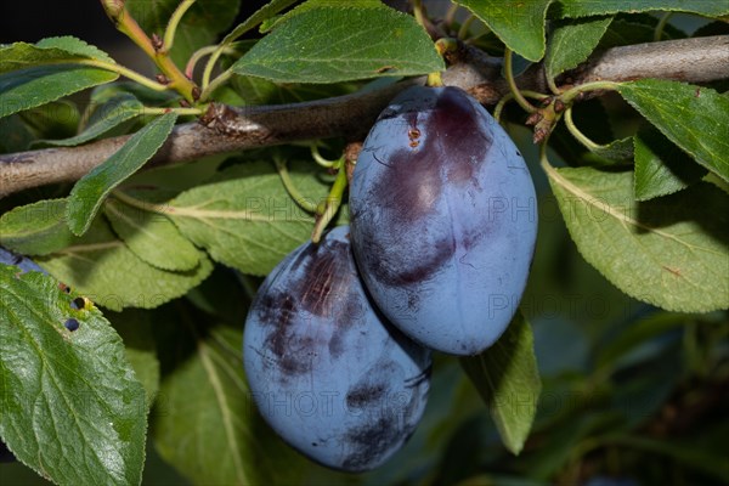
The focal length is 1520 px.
- Measure the plum at [442, 220] for me, longest side. Tell me briefly.
- It measures roughly 0.048 m.
- Next, the distance between the green leaf at [118, 272] and the plum at [442, 220]. Tell me briefly.
- The distance is about 0.083 m.
- I need the width of the plum at [442, 220]. Tell me briefly.
- Something like 0.033 m.
- what length is the plum stem at [331, 203]
Tell me briefly.
- 0.017 m, roughly.
- Give me the depth of the plum stem at [331, 203]. Tell me briefly.
- I'd say 0.297 m.
